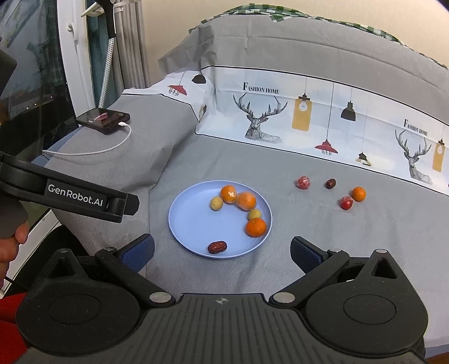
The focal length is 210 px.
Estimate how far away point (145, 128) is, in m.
0.454
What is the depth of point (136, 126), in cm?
44.4
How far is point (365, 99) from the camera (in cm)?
55.8
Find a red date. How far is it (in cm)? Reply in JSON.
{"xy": [217, 247], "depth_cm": 34.9}
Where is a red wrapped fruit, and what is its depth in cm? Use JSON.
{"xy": [303, 182], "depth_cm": 48.6}
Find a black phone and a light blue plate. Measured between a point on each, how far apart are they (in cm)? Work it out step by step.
Black phone: at (104, 120), depth ≈ 40.5 cm
Light blue plate: at (191, 224), depth ≈ 40.6 cm
Difference in the image plane ≈ 30.5 cm
Depth difference = 40.6 - 40.5 = 0.1 cm
Straight-line distance = √(difference in the image plane² + depth difference²) = √(30.5² + 0.1²) = 30.5 cm
